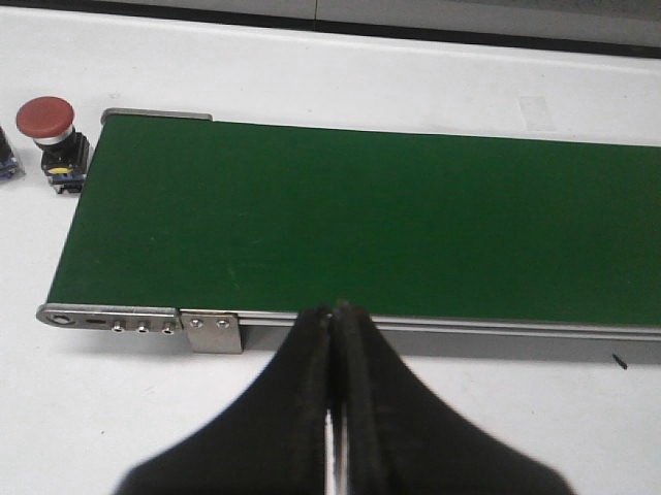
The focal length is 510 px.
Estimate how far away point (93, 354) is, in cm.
34.8
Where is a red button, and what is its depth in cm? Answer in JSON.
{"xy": [46, 116], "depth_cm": 36.2}
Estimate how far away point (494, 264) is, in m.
0.332
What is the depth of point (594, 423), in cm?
35.2
